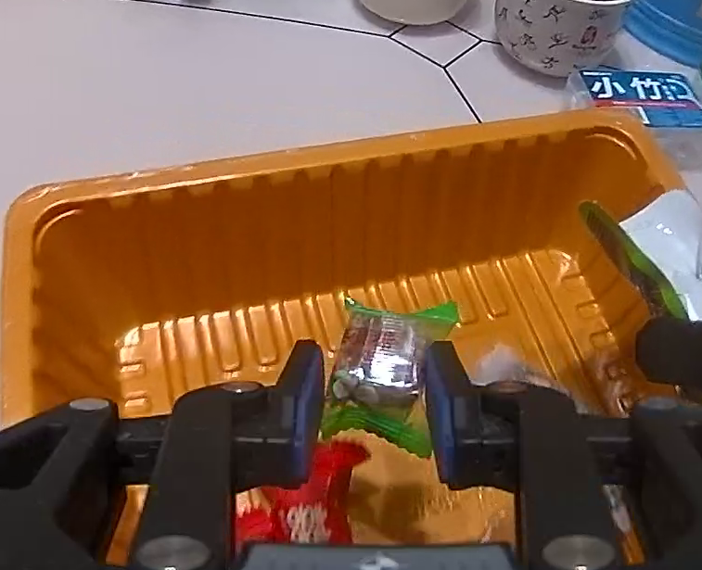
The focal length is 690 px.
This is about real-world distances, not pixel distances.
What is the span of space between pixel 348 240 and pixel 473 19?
0.242 m

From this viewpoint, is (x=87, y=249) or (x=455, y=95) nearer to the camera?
(x=87, y=249)

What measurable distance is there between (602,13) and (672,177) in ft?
0.451

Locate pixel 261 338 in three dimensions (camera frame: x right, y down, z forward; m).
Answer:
(-0.038, 0.023, 0.297)

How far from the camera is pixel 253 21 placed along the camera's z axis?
0.432 m

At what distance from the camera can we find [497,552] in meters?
0.065

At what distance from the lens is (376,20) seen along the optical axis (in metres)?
0.441

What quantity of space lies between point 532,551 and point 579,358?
25.1 centimetres

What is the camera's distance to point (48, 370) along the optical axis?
0.724 ft

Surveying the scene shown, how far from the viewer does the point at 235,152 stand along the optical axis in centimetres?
36.4

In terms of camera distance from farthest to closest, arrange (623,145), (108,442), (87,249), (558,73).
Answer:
(558,73)
(623,145)
(87,249)
(108,442)

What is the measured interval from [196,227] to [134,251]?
0.028 meters

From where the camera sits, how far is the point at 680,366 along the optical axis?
17.5 centimetres

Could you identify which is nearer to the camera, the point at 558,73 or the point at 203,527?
the point at 203,527

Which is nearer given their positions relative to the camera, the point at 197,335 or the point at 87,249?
the point at 87,249

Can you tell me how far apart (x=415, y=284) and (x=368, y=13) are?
0.733 ft

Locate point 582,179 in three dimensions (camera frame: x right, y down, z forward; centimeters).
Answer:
(10.8, -4.8, 30.9)

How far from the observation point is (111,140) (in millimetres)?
361

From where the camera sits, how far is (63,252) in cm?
25.3

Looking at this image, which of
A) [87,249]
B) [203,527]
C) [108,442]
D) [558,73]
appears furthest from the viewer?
[558,73]

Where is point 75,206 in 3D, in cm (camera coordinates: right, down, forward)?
(-10.5, -2.8, 25.0)

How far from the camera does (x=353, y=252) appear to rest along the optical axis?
0.302 metres
